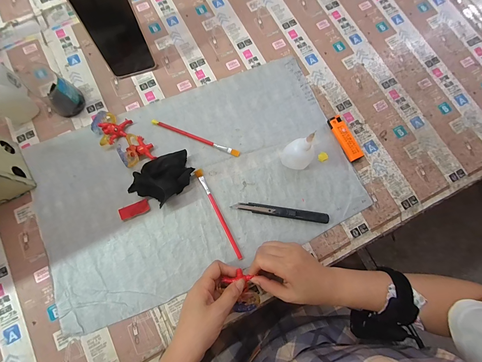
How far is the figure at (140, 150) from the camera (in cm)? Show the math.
Edges: (120, 156), (155, 156)
Physical span across the line of sight ≈ 5.6 cm
Span in pixels = 155 − 120 = 35 px
Focal length ≈ 240 px
Depth = focal length × physical span / span in pixels = 240 × 5.6 / 35 = 38.4 cm
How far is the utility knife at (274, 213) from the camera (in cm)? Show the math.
Edges: (233, 205), (329, 219)
Physical span across the line of sight ≈ 14.8 cm
Span in pixels = √((329 − 233)² + (219 − 205)²) = 97 px
Depth = focal length × physical span / span in pixels = 240 × 14.8 / 97 = 36.6 cm
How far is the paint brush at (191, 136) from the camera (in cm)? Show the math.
Edges: (152, 120), (240, 155)
Physical span across the line of sight ≈ 15.7 cm
Span in pixels = √((240 − 152)² + (155 − 120)²) = 95 px
Depth = focal length × physical span / span in pixels = 240 × 15.7 / 95 = 39.7 cm
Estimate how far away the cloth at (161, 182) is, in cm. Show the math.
Edges: (129, 193), (185, 149)
Physical span across the line of sight ≈ 10.9 cm
Span in pixels = √((185 − 129)² + (193 − 149)²) = 71 px
Depth = focal length × physical span / span in pixels = 240 × 10.9 / 71 = 36.8 cm
